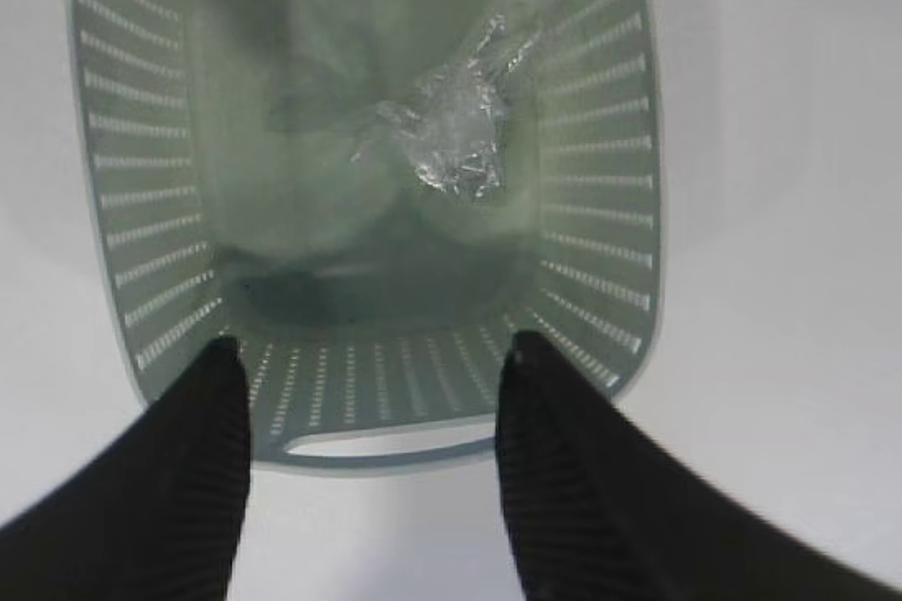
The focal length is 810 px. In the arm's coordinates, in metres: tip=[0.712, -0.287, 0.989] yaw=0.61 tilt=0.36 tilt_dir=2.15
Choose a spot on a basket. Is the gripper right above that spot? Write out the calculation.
Basket: pixel (114, 153)
Going straight down, the gripper lands at: (354, 220)
Gap right in the image ≈ -0.071 m
Gap up in the image ≈ 0.028 m
Image right, in the arm's axes = (cos(yaw), sin(yaw)) = (cos(0.61), sin(0.61)) = (0.820, 0.573)
Image up, in the arm's axes = (-sin(yaw), cos(yaw)) = (-0.573, 0.820)
Move = gap right × image right + gap up × image up = -0.071 × (0.820, 0.573) + 0.028 × (-0.573, 0.820) = (-0.074, -0.018) m
New position = tip + move = (0.712, -0.287) + (-0.074, -0.018) = (0.638, -0.305) m
Distance to move = √((-0.074)² + (-0.018)²) = 0.076 m
Lined up (within 0.02 m)? 0.076 ≥ 0.02, so no
